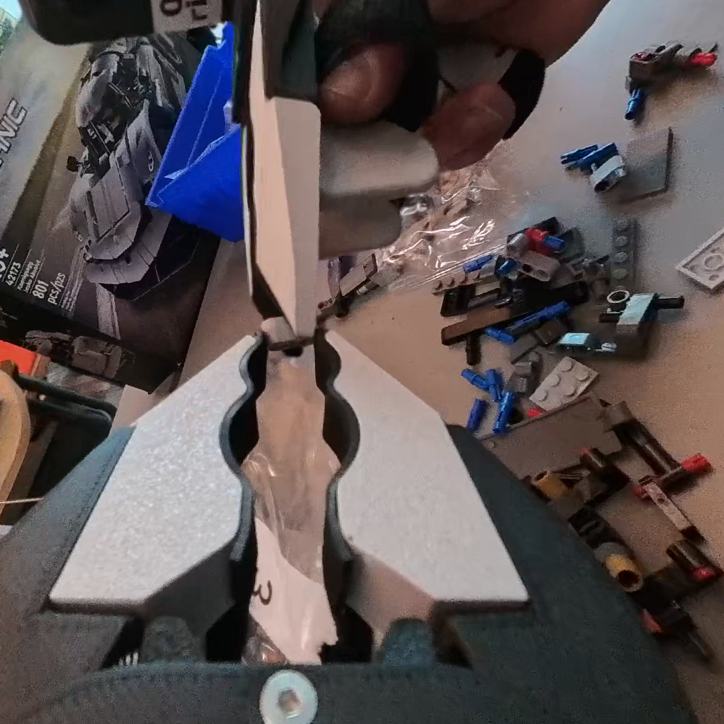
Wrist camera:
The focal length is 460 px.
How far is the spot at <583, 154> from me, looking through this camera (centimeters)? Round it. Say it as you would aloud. Twenty-five centimetres.
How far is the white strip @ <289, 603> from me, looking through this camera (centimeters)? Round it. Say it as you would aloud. Twenty-one centimetres.
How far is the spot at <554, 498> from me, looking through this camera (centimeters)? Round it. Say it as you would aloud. Seventeen centimetres.
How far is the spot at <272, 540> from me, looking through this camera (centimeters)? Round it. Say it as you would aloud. Twenty-three centimetres.
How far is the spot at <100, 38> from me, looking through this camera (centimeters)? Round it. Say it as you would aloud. Eighteen centimetres.
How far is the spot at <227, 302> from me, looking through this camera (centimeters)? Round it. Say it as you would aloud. Forty-eight centimetres.
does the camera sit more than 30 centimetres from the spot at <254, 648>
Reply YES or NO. NO.
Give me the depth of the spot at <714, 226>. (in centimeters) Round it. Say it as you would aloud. Twenty centimetres.
